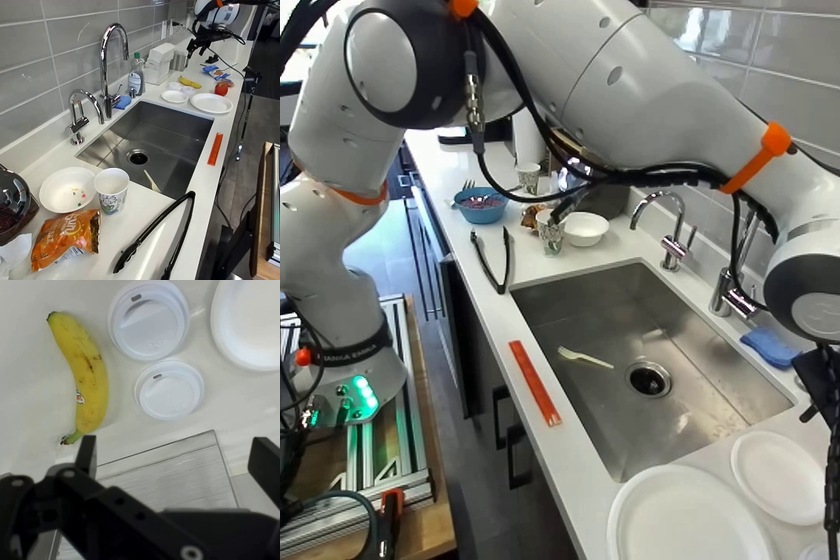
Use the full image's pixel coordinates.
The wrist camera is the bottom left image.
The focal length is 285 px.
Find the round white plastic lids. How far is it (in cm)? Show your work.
Position in the image: (148, 324)
Edge pixels: (107, 320), (189, 320)
Size in pixels = 189 − 107 = 82 px
Actual size ≈ 8.9 cm
Depth = focal length × actual size / size in pixels = 285 × 8.9 / 82 = 30.9 cm
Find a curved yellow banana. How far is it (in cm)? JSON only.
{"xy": [89, 373], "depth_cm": 33.0}
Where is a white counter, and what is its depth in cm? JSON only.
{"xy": [0, 365], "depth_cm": 35.9}
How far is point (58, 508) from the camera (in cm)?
11.4
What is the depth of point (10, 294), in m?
0.305
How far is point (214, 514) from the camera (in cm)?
9.5
